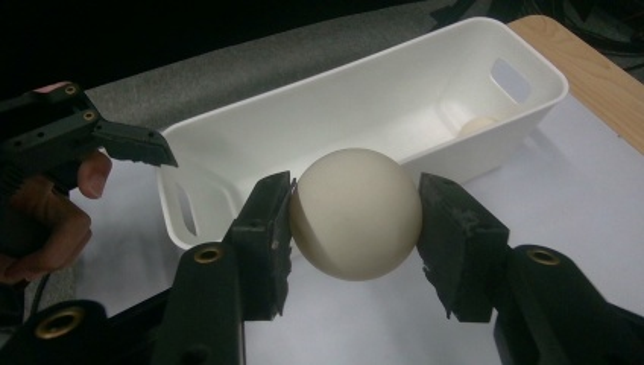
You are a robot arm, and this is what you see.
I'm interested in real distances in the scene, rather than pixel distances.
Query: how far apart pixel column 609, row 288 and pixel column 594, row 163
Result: ~11.4 cm.
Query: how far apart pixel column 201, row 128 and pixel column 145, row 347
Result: ~19.7 cm.
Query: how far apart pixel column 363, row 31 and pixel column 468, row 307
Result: ~154.9 cm.
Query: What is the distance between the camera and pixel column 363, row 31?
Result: ~145.2 cm.
